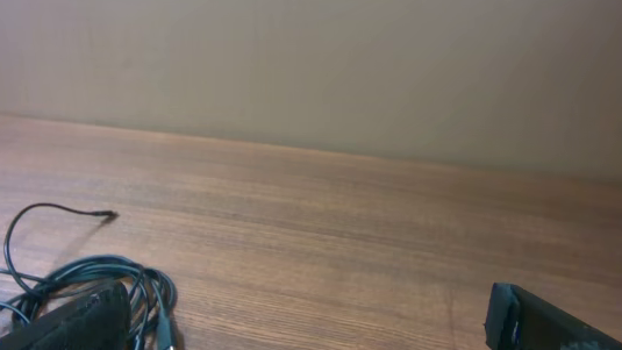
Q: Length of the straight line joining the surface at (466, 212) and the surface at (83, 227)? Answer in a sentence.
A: The straight-line distance between the surface at (466, 212) and the surface at (83, 227) is 45.9 centimeters.
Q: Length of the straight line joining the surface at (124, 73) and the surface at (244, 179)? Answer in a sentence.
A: The straight-line distance between the surface at (124, 73) and the surface at (244, 179) is 31.9 centimeters.
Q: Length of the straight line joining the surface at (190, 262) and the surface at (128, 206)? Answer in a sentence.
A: The straight-line distance between the surface at (190, 262) and the surface at (128, 206) is 14.1 centimeters.
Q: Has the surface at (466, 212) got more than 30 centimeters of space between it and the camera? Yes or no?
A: yes
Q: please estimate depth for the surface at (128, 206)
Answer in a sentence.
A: Judging by eye, the surface at (128, 206) is 46.5 centimeters from the camera.
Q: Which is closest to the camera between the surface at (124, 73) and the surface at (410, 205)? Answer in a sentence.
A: Depth-wise, of the surface at (124, 73) and the surface at (410, 205), the nearer is the surface at (410, 205).
